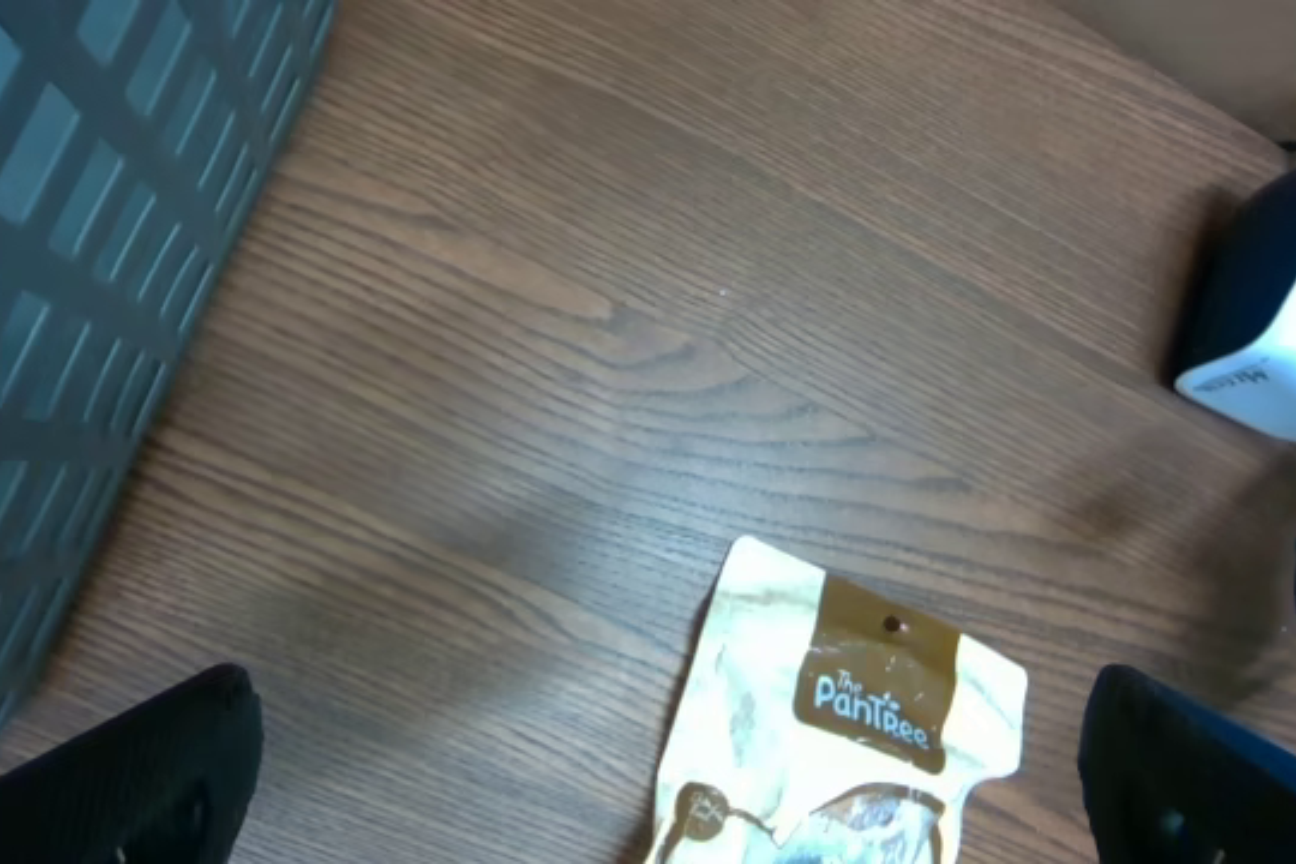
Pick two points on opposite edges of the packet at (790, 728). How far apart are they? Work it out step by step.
Real size: about 13.8 cm
Endpoints: (681, 694), (972, 786)
Size in the image = sqrt((972 - 681)^2 + (786 - 694)^2) = 305 px
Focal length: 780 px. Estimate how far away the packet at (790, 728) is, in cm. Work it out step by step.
Distance = focal length * real size / size in the image = 780 * 13.8 / 305 = 35.3 cm
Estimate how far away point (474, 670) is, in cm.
31.0
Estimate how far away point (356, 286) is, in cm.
31.5
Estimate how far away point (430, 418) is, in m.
0.317
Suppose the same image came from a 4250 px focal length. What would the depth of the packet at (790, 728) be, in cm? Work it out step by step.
Distance = focal length * real size / size in the image = 4250 * 13.8 / 305 = 192.3 cm
